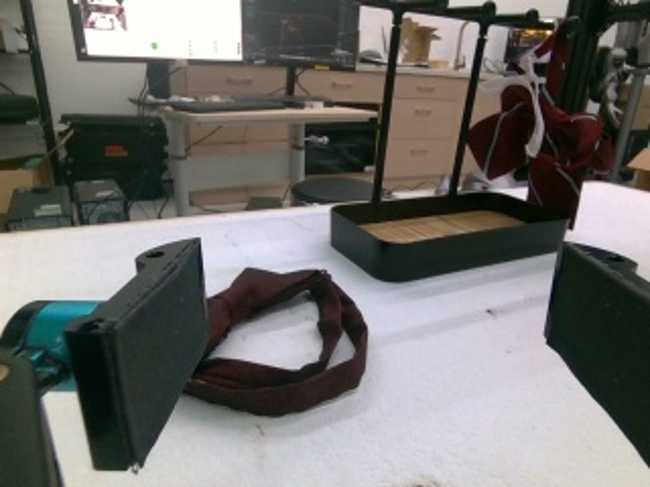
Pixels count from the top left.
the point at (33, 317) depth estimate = 7.4 centimeters
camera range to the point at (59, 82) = 259.6 centimeters
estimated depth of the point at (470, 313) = 27.5 centimeters
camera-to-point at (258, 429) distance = 18.0 centimeters
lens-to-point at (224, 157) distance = 189.9 centimeters
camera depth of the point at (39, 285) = 28.8 centimeters
